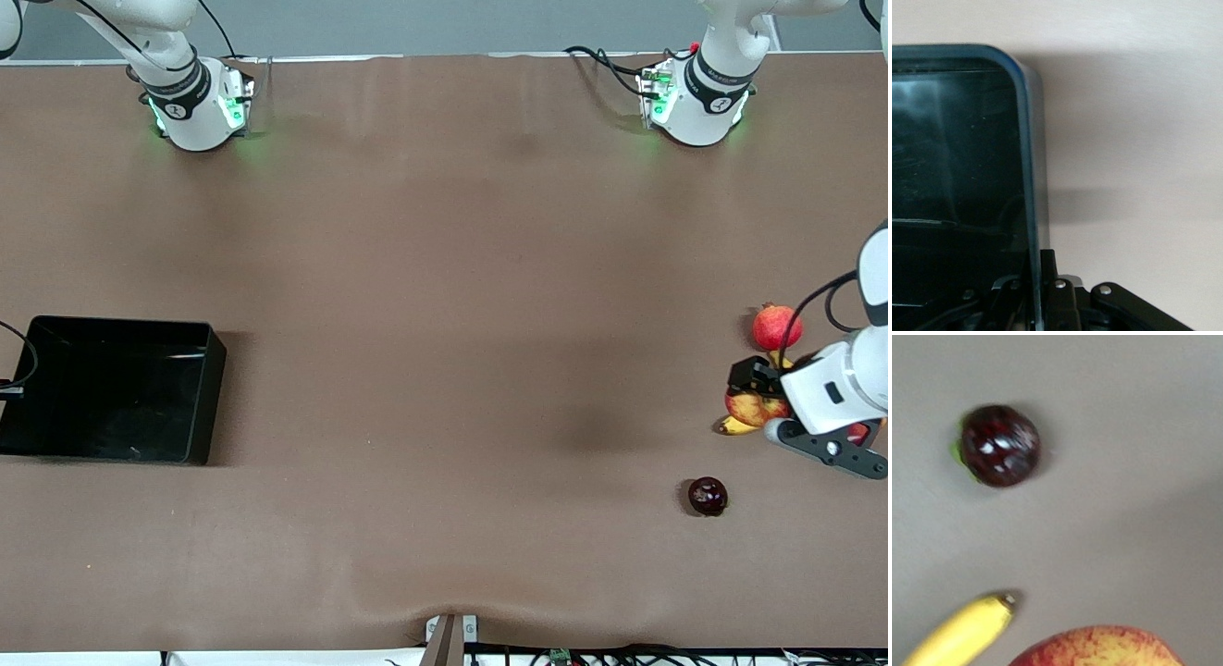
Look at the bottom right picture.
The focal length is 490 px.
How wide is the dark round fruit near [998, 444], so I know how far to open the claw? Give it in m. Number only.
0.058
